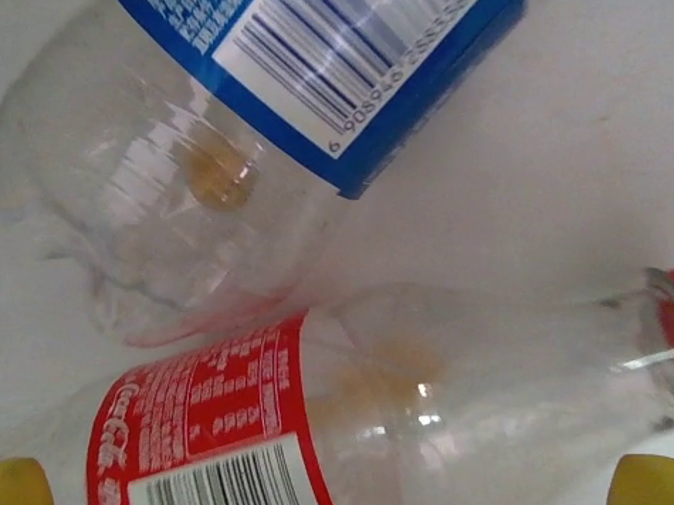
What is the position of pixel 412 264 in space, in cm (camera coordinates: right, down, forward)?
(1.9, 0.3, 14.0)

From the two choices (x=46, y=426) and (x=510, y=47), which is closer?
(x=510, y=47)

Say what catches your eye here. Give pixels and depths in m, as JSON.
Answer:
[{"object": "red-labelled bottle", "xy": [275, 492], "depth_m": 0.089}]

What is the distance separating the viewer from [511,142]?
13.2 centimetres

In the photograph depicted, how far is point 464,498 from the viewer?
0.310 ft

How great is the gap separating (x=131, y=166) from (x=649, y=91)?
111 mm

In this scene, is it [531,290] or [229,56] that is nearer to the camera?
[229,56]

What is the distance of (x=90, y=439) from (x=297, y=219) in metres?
0.06

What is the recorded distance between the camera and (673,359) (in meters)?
0.10

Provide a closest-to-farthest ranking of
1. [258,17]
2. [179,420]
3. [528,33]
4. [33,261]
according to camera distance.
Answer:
[258,17]
[179,420]
[528,33]
[33,261]

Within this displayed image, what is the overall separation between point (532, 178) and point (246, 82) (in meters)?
0.08

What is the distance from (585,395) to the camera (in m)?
0.10

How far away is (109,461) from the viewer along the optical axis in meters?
0.10

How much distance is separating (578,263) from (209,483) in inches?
3.83

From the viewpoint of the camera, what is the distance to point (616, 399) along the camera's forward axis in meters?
0.10

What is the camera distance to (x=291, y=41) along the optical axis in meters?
0.08

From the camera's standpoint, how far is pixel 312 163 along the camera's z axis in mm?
87

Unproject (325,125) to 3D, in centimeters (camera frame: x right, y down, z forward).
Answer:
(-0.2, -1.9, 8.3)
